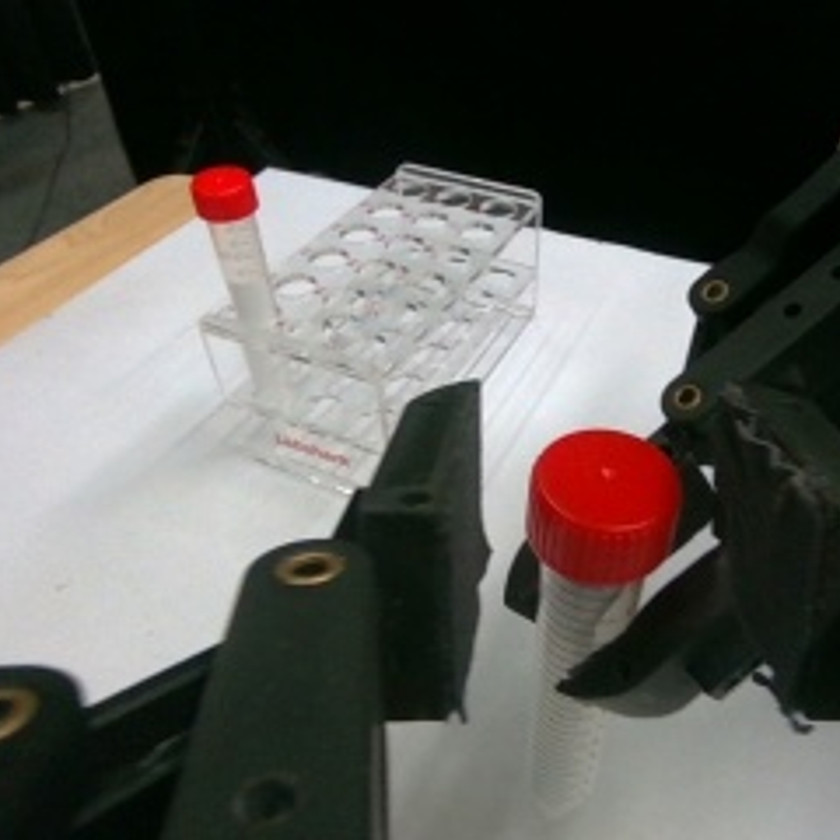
The estimated width of the red cap @ (x=607, y=484) is 19 millimeters.
The segment joining the centrifuge tube @ (x=225, y=201) and the red cap @ (x=607, y=484) has a length of 209 millimeters.
The red cap @ (x=607, y=484) is at a depth of 99 millimeters.
